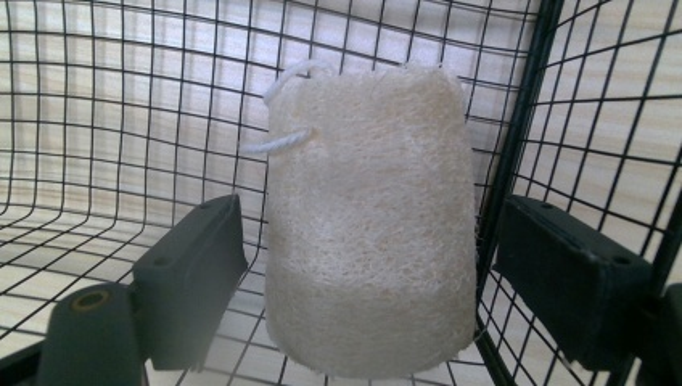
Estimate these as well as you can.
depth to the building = not in this picture
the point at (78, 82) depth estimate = 6 in
